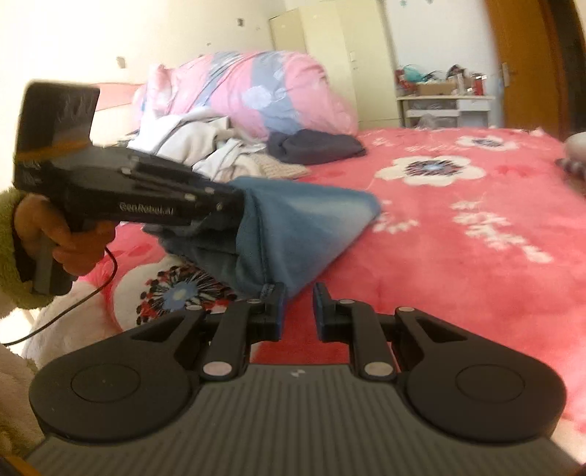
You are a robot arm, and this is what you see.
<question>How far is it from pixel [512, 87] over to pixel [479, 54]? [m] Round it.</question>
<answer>0.5</answer>
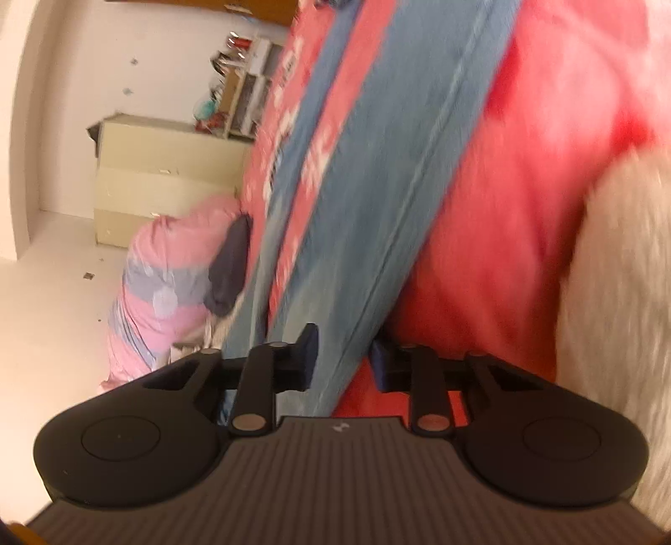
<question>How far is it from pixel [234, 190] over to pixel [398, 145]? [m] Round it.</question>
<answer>2.4</answer>
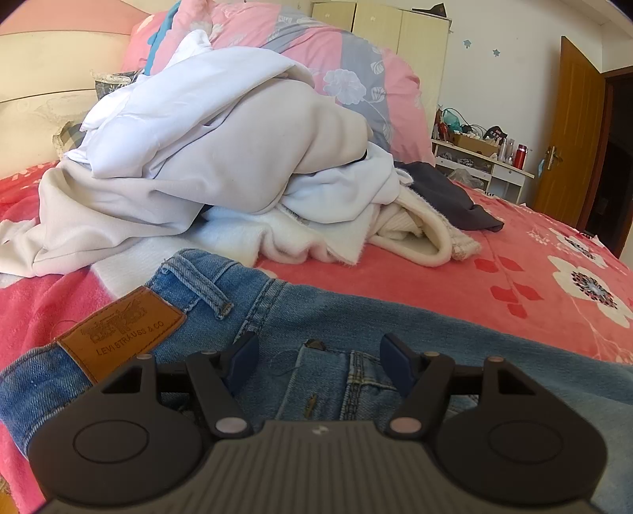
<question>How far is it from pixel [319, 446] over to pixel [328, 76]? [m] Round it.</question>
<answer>0.8</answer>
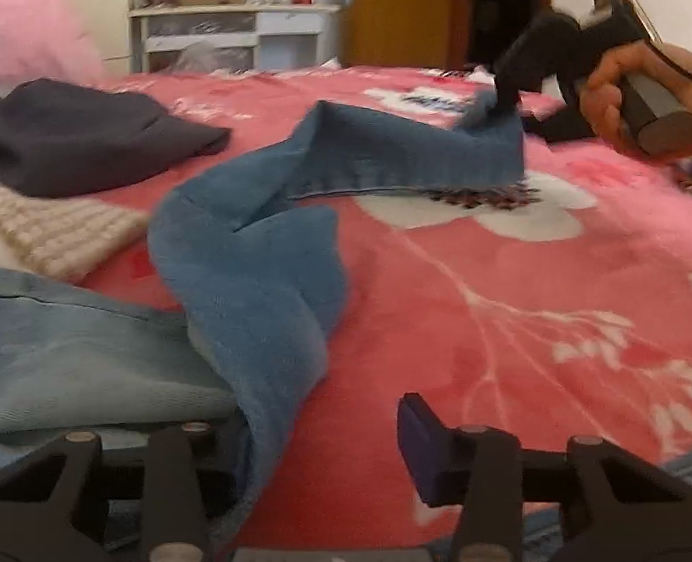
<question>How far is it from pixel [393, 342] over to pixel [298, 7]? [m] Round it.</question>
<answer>2.1</answer>
